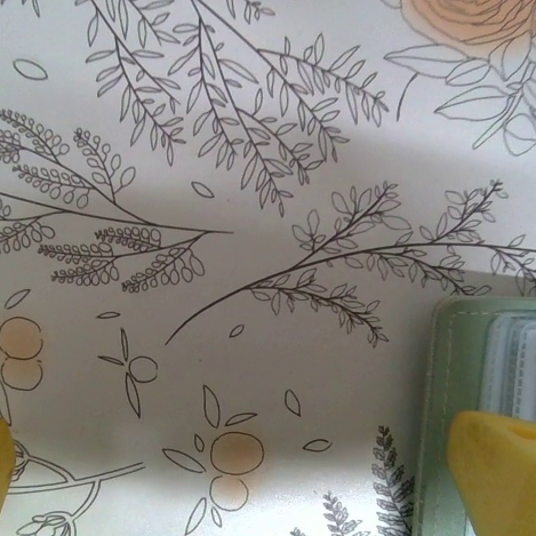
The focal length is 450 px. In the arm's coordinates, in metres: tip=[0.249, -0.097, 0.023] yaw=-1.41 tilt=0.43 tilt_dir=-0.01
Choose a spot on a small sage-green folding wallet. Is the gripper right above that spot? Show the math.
Small sage-green folding wallet: pixel (509, 357)
Spot straight below the gripper: (228, 414)
Error right in the image ≈ 0.063 m
Error up in the image ≈ 0.013 m
Image right, in the arm's axes = (cos(yaw), sin(yaw)) = (cos(-1.41), sin(-1.41)) = (0.160, -0.987)
Image up, in the arm's axes = (-sin(yaw), cos(yaw)) = (0.987, 0.160)
Move = error right · image right + error up · image up = 0.063 · (0.160, -0.987) + 0.013 · (0.987, 0.160) = (0.023, -0.060) m
Goal = tip + move = (0.249, -0.097) + (0.023, -0.060) = (0.272, -0.157) m
Distance to move = √(0.023² + (-0.060)²) = 0.064 m
Lined up (within 0.02 m)? 0.064 ≥ 0.02, so no
